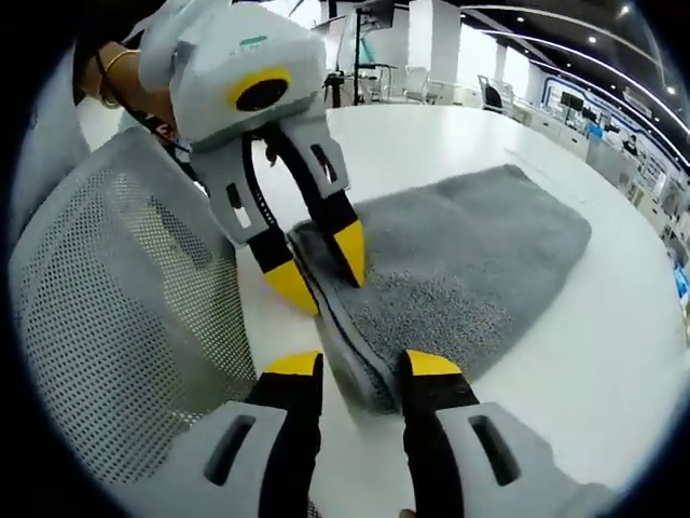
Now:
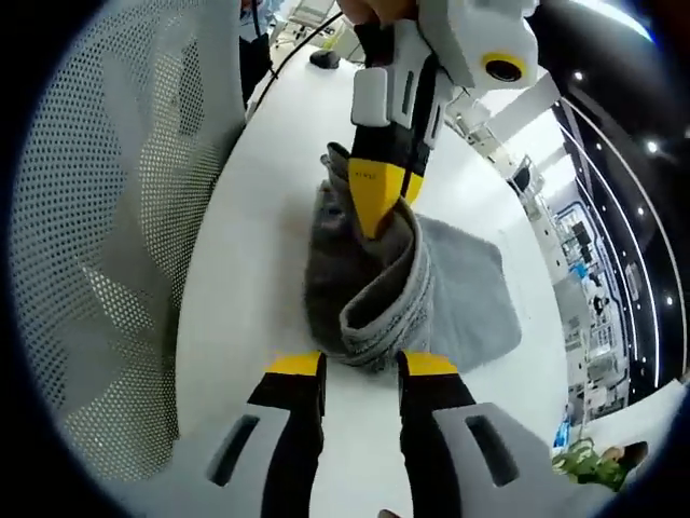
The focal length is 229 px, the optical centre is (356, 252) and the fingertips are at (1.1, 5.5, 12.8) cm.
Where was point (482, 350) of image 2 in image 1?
[560, 260]
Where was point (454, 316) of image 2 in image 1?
[513, 248]
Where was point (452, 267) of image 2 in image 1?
[481, 208]
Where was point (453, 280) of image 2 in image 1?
[490, 217]
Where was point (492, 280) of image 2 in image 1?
[525, 192]
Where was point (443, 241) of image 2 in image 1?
[459, 193]
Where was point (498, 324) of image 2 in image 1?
[559, 226]
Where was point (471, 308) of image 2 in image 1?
[523, 229]
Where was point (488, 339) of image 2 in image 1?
[560, 246]
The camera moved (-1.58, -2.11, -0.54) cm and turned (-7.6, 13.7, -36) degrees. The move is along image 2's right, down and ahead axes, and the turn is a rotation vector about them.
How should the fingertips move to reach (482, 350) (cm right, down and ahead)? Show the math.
Match in image 1: (560, 260)
Lens distortion: too large to triangulate
Estimated depth ≈ 22.3 cm
Right of the camera ≈ 14.9 cm
Down from the camera ≈ 11.6 cm
Offset = (right, down, depth) − fingertips = (14.9, 11.6, 22.3) − (1.1, 5.5, 12.8) = (13.8, 6.1, 9.5) cm
If I closed now, would that point be between the fingertips? no
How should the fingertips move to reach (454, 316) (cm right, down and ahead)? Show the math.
Match in image 1: (513, 248)
Lens distortion: too large to triangulate
Estimated depth ≈ 21.4 cm
Right of the camera ≈ 10.1 cm
Down from the camera ≈ 6.7 cm
Offset = (right, down, depth) − fingertips = (10.1, 6.7, 21.4) − (1.1, 5.5, 12.8) = (9.0, 1.2, 8.6) cm
If I closed now, would that point be between the fingertips? no
